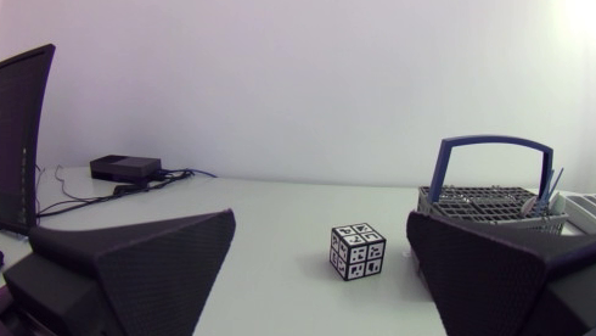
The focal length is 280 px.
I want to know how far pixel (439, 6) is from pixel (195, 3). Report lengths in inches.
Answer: 29.9 in
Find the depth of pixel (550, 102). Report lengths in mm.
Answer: 656 mm
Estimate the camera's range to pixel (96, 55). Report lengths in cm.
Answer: 79.5 cm
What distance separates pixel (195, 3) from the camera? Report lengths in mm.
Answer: 717 mm
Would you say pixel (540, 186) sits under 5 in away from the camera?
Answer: no
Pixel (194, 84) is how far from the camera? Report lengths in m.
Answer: 0.784 m
